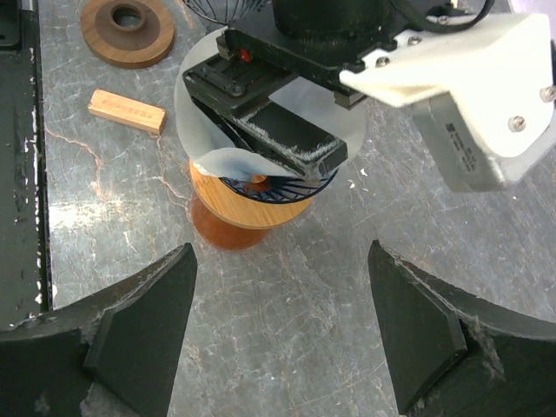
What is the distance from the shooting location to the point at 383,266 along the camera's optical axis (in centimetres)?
12.6

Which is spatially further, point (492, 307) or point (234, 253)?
point (234, 253)

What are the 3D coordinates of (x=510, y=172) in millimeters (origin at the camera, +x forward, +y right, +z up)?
(128, 81, 12)

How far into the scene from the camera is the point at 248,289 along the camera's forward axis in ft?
1.303

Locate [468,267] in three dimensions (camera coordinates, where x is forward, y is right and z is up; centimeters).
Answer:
(47.1, 24.3, -7.5)

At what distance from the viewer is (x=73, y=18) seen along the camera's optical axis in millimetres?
430

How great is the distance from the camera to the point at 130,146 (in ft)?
1.336

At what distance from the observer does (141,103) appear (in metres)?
0.407

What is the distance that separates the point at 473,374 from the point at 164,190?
1.230ft

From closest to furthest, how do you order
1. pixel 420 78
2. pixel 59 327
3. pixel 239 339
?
pixel 59 327, pixel 420 78, pixel 239 339

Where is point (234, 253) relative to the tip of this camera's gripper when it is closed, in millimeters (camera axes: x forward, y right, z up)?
(254, -47, -31)

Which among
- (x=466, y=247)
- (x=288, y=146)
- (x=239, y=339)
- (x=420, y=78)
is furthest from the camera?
(x=466, y=247)

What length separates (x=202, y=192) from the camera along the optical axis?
26.9 centimetres

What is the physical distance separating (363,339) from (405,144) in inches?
10.06

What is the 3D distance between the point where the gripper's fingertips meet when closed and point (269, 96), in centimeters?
7.8

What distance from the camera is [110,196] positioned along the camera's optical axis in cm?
38.8

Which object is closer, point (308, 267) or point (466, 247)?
point (308, 267)

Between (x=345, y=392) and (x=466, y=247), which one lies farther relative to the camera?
(x=466, y=247)

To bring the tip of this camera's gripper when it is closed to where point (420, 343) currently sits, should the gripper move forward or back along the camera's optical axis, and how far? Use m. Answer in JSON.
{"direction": "back", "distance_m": 0.057}

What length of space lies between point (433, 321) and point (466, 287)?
17.09 inches

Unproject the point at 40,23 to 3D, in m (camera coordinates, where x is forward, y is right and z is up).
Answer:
(0.419, -0.263, 0.205)

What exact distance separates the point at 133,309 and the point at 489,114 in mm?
121

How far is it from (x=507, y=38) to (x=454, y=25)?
3.1cm

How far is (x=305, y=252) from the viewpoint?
0.423 meters

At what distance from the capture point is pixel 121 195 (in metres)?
0.391

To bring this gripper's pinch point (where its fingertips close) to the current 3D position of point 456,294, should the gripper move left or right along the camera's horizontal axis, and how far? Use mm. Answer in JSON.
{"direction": "right", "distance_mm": 43}

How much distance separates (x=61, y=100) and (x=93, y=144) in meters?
0.060
